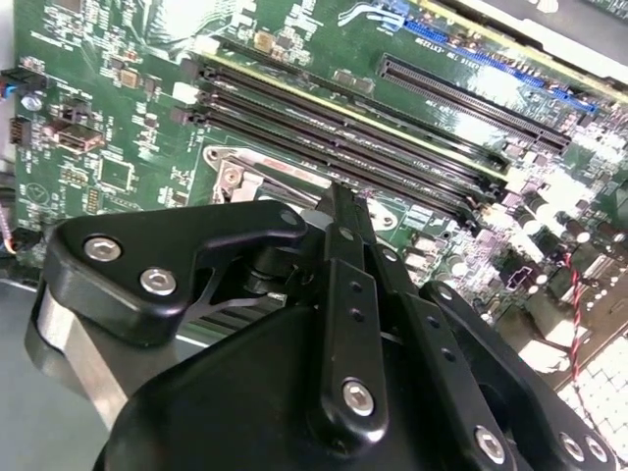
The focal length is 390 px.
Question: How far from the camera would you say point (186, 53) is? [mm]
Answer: about 167 millimetres

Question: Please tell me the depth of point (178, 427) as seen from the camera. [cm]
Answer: about 5.4 centimetres

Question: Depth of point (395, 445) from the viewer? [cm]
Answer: about 6.6 centimetres

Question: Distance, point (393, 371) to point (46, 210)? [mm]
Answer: about 213 millimetres

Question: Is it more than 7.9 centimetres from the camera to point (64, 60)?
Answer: yes

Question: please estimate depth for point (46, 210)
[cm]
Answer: about 21.2 centimetres

